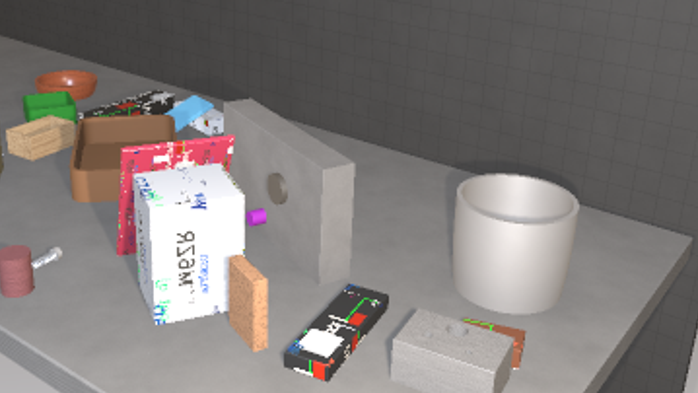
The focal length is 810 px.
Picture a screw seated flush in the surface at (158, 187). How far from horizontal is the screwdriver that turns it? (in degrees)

90 degrees.

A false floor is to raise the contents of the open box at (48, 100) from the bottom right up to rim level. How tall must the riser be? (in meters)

0.026 meters.

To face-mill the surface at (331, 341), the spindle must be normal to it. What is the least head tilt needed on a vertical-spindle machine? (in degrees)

1 degree.

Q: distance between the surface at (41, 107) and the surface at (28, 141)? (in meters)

0.188 meters.

